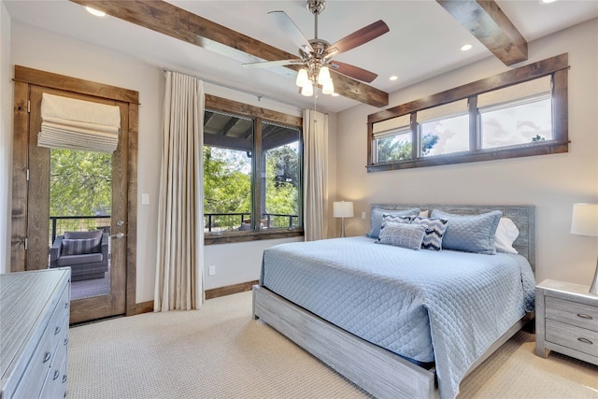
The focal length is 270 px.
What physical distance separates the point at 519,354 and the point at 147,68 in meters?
4.58

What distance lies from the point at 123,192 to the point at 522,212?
13.8ft

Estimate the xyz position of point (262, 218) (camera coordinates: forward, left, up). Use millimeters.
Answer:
(4133, 560, -283)

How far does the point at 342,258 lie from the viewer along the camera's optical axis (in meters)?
2.30

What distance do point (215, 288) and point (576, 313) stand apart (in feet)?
11.7

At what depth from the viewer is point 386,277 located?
71.1 inches

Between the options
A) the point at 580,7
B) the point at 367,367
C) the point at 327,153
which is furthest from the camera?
the point at 327,153

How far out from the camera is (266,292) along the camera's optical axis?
2.75 meters

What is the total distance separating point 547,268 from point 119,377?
12.6ft

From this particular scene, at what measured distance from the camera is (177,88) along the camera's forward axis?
3.22 meters

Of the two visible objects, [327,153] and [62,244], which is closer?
[62,244]

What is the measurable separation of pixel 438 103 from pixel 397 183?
1174 millimetres

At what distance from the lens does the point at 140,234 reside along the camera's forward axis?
3082mm

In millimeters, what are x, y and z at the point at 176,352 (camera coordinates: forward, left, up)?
(2264, 1021, -1273)

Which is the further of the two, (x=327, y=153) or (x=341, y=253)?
(x=327, y=153)

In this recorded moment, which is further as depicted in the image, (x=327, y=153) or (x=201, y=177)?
(x=327, y=153)

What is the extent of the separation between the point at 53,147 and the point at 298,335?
9.41 ft

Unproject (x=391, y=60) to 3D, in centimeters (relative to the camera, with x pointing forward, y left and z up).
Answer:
(316, -108, 161)

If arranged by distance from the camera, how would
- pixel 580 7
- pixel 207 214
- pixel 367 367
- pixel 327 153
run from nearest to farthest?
pixel 367 367, pixel 580 7, pixel 207 214, pixel 327 153

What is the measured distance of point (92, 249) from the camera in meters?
2.84

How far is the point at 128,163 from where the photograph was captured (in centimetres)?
299

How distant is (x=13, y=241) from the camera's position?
243cm

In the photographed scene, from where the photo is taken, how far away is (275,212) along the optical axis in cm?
432
